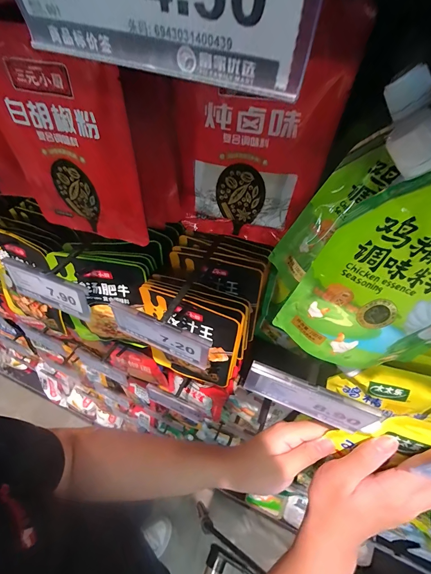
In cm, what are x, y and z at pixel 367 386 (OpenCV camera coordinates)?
(17.2, 11.5, 32.2)

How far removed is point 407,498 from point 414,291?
194mm

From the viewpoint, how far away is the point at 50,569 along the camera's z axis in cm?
21.5

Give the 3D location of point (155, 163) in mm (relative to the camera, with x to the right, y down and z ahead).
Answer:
(-53, -106, 251)

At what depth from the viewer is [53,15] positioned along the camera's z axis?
0.322 ft

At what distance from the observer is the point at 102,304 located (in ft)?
1.253

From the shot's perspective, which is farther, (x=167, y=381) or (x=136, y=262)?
(x=167, y=381)

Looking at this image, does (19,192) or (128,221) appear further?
(19,192)

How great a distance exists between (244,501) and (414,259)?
1.296 meters

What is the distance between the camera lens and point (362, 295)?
183 millimetres

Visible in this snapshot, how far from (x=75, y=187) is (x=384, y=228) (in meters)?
0.235

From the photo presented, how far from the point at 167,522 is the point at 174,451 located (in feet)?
3.594

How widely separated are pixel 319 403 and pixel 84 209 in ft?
0.885

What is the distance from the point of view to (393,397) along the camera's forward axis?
0.314 meters

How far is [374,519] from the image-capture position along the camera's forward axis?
24.0 centimetres

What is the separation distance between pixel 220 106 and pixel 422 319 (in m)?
0.201

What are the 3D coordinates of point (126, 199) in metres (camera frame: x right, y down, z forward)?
(-0.076, -0.072, 0.236)

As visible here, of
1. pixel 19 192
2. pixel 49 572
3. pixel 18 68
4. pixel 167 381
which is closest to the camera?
pixel 18 68

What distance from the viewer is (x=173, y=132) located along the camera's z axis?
23.6 cm

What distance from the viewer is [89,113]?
7.56 inches

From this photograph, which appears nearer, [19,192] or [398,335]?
[398,335]

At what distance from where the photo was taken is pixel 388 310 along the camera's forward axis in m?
0.186

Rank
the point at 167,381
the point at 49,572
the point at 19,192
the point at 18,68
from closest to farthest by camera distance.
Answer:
the point at 18,68
the point at 49,572
the point at 19,192
the point at 167,381
